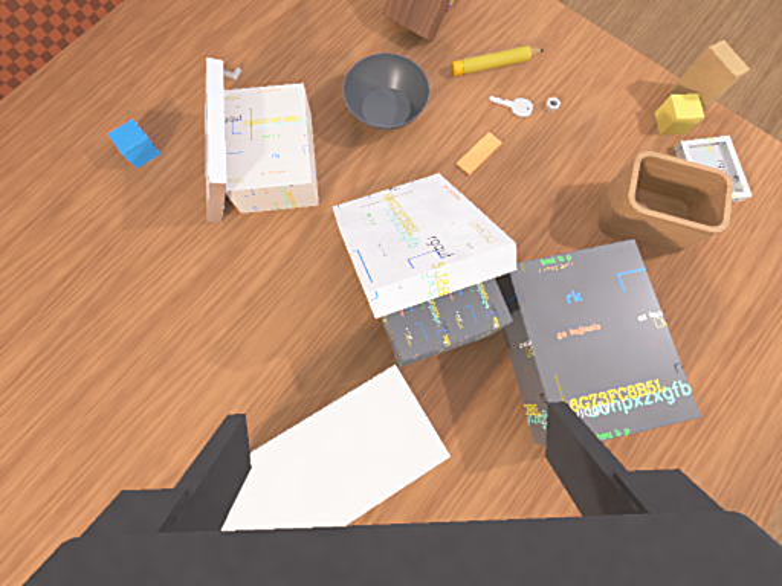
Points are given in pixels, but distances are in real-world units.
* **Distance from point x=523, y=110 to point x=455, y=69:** 10.7 centimeters
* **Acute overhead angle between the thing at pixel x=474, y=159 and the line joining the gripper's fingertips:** 44 degrees
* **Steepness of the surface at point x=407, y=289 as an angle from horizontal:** 49 degrees
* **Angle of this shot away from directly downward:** 14 degrees
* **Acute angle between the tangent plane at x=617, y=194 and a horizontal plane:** 90 degrees
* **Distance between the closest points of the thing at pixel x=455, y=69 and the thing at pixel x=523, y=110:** 4.1 centimeters
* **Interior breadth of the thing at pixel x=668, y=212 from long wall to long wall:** 6.8 centimeters
